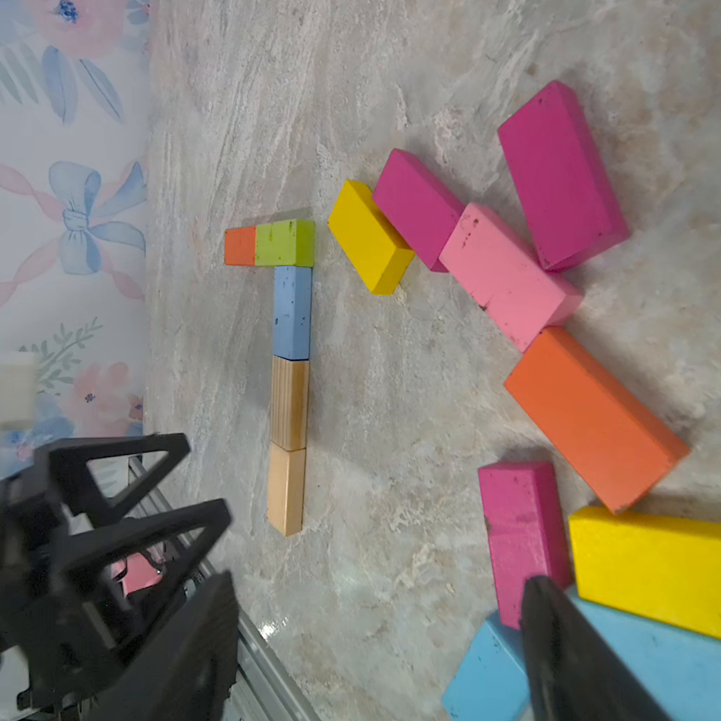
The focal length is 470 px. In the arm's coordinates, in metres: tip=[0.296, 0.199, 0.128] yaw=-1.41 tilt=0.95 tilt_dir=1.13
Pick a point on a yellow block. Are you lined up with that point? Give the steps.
Yellow block: at (689, 573)
Going straight down, the gripper lands at: (612, 497)
Offset right in the picture ≈ 0.023 m
Offset up in the picture ≈ -0.017 m
Picture right, in the arm's axes = (cos(yaw), sin(yaw)) = (cos(-1.41), sin(-1.41)) = (0.160, -0.987)
Picture up, in the arm's axes = (-sin(yaw), cos(yaw)) = (0.987, 0.160)
Move = offset right × picture right + offset up × picture up = 0.023 × (0.160, -0.987) + (-0.017) × (0.987, 0.160) = (-0.013, -0.025) m
New position = tip + move = (0.296, 0.199) + (-0.013, -0.025) = (0.283, 0.174) m
Distance to move = √((-0.013)² + (-0.025)²) = 0.028 m
Lined up (within 0.02 m)? 0.028 ≥ 0.02, so no
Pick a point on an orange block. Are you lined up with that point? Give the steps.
Orange block: at (609, 436)
Going straight down, the gripper lands at: (612, 497)
Offset right in the picture ≈ -0.001 m
Offset up in the picture ≈ 0.019 m
Picture right, in the arm's axes = (cos(yaw), sin(yaw)) = (cos(-1.41), sin(-1.41)) = (0.160, -0.987)
Picture up, in the arm's axes = (-sin(yaw), cos(yaw)) = (0.987, 0.160)
Move = offset right × picture right + offset up × picture up = -0.001 × (0.160, -0.987) + 0.019 × (0.987, 0.160) = (0.019, 0.004) m
New position = tip + move = (0.296, 0.199) + (0.019, 0.004) = (0.315, 0.203) m
Distance to move = √(0.019² + 0.004²) = 0.019 m
Lined up (within 0.02 m)? 0.019 < 0.02, so yes
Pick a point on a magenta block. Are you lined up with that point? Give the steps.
Magenta block: at (577, 225)
Going straight down, the gripper lands at: (612, 497)
Offset right in the picture ≈ -0.011 m
Offset up in the picture ≈ 0.089 m
Picture right, in the arm's axes = (cos(yaw), sin(yaw)) = (cos(-1.41), sin(-1.41)) = (0.160, -0.987)
Picture up, in the arm's axes = (-sin(yaw), cos(yaw)) = (0.987, 0.160)
Move = offset right × picture right + offset up × picture up = -0.011 × (0.160, -0.987) + 0.089 × (0.987, 0.160) = (0.086, 0.025) m
New position = tip + move = (0.296, 0.199) + (0.086, 0.025) = (0.382, 0.224) m
Distance to move = √(0.086² + 0.025²) = 0.090 m
Lined up (within 0.02 m)? 0.090 ≥ 0.02, so no
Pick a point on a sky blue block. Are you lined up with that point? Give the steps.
Sky blue block: at (488, 691)
Going straight down, the gripper lands at: (612, 497)
Offset right in the picture ≈ -0.054 m
Offset up in the picture ≈ -0.090 m
Picture right, in the arm's axes = (cos(yaw), sin(yaw)) = (cos(-1.41), sin(-1.41)) = (0.160, -0.987)
Picture up, in the arm's axes = (-sin(yaw), cos(yaw)) = (0.987, 0.160)
Move = offset right × picture right + offset up × picture up = -0.054 × (0.160, -0.987) + (-0.090) × (0.987, 0.160) = (-0.097, 0.039) m
New position = tip + move = (0.296, 0.199) + (-0.097, 0.039) = (0.199, 0.238) m
Distance to move = √((-0.097)² + 0.039²) = 0.105 m
Lined up (within 0.02 m)? 0.105 ≥ 0.02, so no
